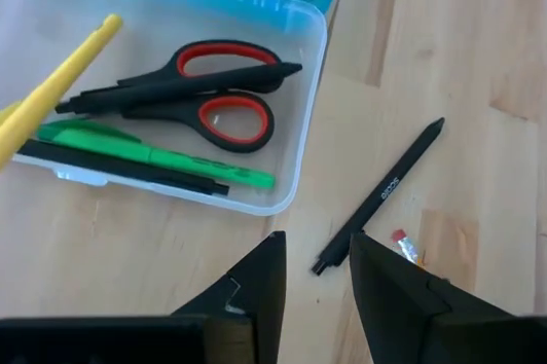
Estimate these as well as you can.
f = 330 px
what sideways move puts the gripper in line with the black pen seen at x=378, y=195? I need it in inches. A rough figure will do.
2in right, more or less.

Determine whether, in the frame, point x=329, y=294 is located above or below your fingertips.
Point x=329, y=294 appears below the fingertips in the frame.

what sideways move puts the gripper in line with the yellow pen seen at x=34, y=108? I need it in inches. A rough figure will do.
6in left, more or less.

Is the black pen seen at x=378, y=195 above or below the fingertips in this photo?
In the photo, the black pen seen at x=378, y=195 is above the fingertips.

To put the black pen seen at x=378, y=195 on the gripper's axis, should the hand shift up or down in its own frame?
It's down.

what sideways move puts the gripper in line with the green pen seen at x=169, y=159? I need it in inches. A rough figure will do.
3in left, more or less.

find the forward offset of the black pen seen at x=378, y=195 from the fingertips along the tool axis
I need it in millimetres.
118mm in the pointing direction.

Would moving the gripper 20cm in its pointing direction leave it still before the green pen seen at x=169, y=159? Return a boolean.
False

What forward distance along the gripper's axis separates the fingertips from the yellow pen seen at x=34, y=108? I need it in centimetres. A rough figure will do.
Estimated 9cm.

